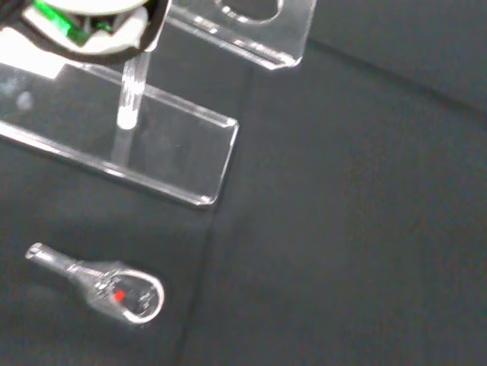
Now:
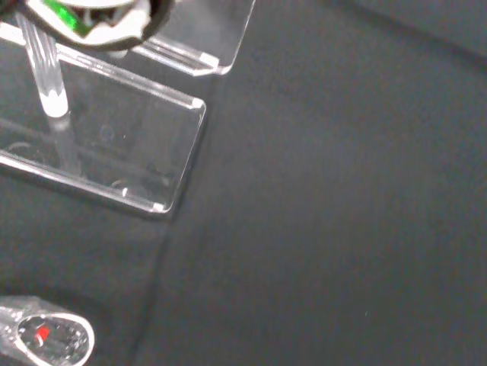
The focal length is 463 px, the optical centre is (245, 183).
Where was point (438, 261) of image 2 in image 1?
[425, 251]
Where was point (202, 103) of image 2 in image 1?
[235, 122]
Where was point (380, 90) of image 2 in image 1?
[369, 119]
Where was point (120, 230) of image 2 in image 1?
[176, 217]
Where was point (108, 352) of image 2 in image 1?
[171, 311]
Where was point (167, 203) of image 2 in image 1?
[212, 196]
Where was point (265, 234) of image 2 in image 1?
[288, 225]
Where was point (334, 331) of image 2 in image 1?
[347, 303]
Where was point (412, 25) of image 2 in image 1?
[391, 71]
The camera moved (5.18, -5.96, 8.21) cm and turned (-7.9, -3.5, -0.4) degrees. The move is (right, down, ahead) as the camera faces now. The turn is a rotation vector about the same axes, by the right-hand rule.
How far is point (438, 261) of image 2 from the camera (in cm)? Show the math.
In image 1: (425, 251)
Lens distortion: small
With the camera's turn undone = (425, 251) rotated by (7.9, 3.5, 0.4) degrees = (456, 189)
Disparity in y = 189 − 261 = -72 px
Pixels from centre = 189 − 183 = 6 px
Depth = (focal length × move down − pixels from centre × move ahead) ÷ disparity = (463 × (-5.96) − 6 × 8.21) ÷ (-72) = (-2759.48 − 49.26) ÷ (-72) = -2808.74 ÷ (-72) = 39.0 cm
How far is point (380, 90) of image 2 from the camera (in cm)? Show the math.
In image 1: (369, 119)
Lens distortion: small
With the camera's turn undone = (369, 119) rotated by (7.9, 3.5, 0.4) degrees = (405, 51)
Disparity in y = 51 − 90 = -39 px
Pixels from centre = 51 − 183 = -132 px
Depth = (focal length × move down − pixels from centre × move ahead) ÷ disparity = (463 × (-5.96) − (-132) × 8.21) ÷ (-39) = (-2759.48 − (-1083.72)) ÷ (-39) = -1675.76 ÷ (-39) = 43.0 cm
